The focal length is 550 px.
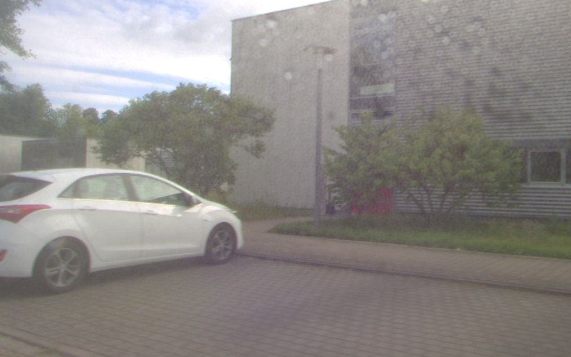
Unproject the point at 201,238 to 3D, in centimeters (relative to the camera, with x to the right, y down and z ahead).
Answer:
(-126, 88, 864)

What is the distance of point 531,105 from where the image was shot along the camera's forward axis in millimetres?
16301

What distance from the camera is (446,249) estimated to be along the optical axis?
410 inches

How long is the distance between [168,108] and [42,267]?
31.6 feet

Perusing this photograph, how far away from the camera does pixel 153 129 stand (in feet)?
50.9

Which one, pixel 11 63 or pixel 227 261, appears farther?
pixel 11 63

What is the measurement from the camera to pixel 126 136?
600 inches

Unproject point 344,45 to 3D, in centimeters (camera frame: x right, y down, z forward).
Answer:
(226, -484, 2070)

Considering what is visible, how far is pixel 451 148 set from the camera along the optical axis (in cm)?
1220

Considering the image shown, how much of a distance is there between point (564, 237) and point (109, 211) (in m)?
9.20

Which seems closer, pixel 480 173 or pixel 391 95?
pixel 480 173

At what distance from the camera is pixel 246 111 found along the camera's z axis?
1590 centimetres

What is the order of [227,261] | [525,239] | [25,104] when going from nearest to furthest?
[227,261] < [525,239] < [25,104]

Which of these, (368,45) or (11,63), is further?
(368,45)

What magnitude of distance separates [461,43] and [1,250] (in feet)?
49.9

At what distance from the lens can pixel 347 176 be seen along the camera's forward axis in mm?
12751

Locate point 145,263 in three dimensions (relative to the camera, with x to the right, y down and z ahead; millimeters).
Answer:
(-1907, 1113, 7870)

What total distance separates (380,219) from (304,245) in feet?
18.1

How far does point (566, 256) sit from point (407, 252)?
2.70 metres

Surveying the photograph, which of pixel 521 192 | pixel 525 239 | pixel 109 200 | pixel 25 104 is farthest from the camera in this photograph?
pixel 25 104

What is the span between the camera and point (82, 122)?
245 feet

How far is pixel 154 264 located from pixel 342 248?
11.5 ft

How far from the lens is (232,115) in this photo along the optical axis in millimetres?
15504
